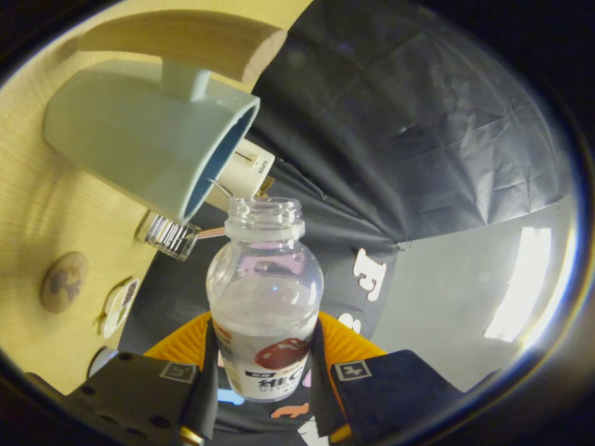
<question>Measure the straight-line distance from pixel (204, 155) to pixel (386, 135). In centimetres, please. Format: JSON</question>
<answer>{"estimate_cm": 105.5}</answer>
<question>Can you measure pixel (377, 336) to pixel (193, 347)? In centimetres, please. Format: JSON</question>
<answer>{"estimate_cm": 155.9}</answer>
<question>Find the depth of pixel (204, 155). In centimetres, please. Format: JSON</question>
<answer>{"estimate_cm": 6.0}</answer>
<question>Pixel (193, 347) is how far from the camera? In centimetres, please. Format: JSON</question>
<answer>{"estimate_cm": 7.7}</answer>
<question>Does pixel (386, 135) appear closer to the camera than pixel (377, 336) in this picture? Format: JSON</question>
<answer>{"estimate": true}</answer>
